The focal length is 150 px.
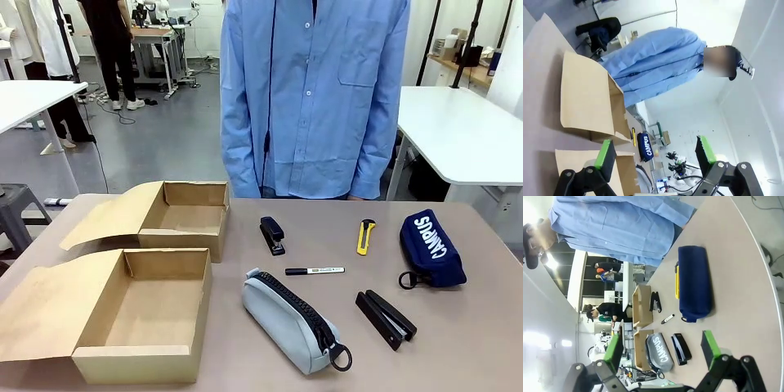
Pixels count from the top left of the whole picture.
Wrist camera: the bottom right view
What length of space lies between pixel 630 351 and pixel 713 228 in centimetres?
258.3

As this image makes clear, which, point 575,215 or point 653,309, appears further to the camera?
point 653,309

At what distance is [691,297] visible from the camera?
1.233 ft

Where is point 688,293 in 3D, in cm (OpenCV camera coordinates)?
(9.1, -0.9, 37.9)

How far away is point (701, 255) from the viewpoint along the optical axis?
1.314ft

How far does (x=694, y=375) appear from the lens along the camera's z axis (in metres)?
0.430

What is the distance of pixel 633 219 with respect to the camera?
55.6cm

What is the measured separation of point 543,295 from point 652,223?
323.9cm

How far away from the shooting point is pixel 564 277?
554.8 cm

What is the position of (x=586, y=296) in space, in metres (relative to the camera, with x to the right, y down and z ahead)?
(-3.043, 0.010, 6.158)

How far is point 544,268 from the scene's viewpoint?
8.680ft

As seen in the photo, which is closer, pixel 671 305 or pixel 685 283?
pixel 685 283

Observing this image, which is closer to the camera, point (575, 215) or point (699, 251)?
point (699, 251)

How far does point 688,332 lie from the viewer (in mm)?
488

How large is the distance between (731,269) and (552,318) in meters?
4.013

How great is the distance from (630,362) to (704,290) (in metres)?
2.399

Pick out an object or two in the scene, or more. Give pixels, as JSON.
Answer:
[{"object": "yellow utility knife", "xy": [677, 284]}]

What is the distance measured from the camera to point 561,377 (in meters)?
3.047
